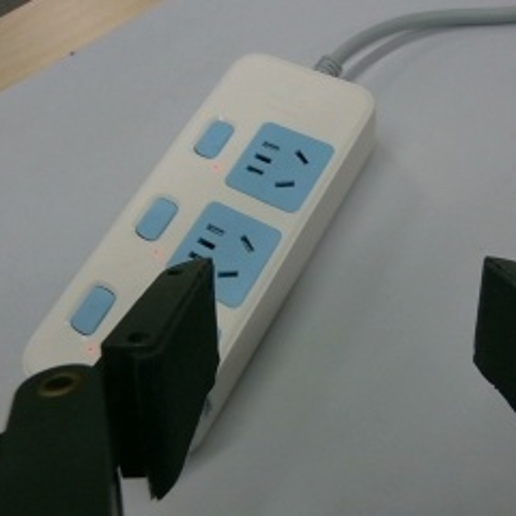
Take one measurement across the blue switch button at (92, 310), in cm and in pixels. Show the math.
Actual size ≈ 1.8 cm
Edge pixels: (78, 332), (107, 289)
Size in the image = sqrt((107 - 78)^2 + (332 - 289)^2) = 52 px
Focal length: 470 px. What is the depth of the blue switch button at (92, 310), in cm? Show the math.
Distance from the camera = focal length * actual size / size in the image = 470 * 1.8 / 52 = 16.3 cm
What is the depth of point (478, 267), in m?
0.192
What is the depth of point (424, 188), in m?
0.209
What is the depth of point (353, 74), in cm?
23.8
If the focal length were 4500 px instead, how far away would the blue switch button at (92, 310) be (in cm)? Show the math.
Distance from the camera = focal length * actual size / size in the image = 4500 * 1.8 / 52 = 155.8 cm
